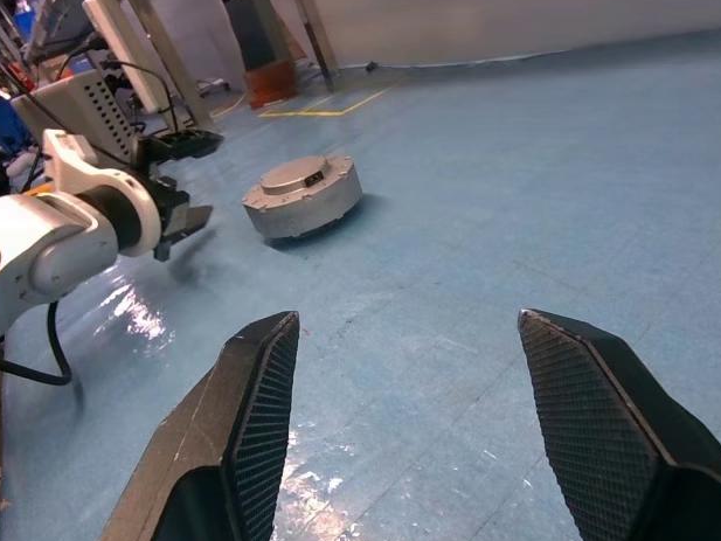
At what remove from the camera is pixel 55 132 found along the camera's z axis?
1.179ft

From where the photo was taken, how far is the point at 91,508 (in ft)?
0.724

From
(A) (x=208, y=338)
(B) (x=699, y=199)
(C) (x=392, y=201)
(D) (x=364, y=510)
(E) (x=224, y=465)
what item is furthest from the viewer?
(C) (x=392, y=201)

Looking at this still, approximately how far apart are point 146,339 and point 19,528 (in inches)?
5.08

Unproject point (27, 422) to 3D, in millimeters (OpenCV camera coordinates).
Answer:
(-219, 100, 299)

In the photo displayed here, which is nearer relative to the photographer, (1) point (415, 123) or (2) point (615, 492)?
(2) point (615, 492)

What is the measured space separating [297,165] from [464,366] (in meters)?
0.234

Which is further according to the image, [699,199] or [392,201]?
[392,201]

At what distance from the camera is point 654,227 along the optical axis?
0.772ft

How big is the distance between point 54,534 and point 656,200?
0.352 metres

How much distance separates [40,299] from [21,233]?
45mm

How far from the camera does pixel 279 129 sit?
0.756 meters

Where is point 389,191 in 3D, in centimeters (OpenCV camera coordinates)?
(2.5, -6.7, 39.3)

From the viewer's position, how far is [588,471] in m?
0.075

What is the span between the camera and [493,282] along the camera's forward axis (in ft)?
0.826

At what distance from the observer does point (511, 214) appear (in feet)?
0.971

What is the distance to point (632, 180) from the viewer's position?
0.910ft

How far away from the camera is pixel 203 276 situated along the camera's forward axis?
1.237ft

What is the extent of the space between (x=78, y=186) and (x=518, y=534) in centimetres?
35.6

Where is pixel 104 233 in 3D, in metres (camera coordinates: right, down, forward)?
(-0.172, -0.025, 0.308)

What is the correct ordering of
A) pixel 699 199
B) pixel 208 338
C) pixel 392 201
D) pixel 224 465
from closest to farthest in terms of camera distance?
pixel 224 465 → pixel 699 199 → pixel 208 338 → pixel 392 201

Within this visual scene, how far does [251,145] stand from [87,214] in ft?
1.532
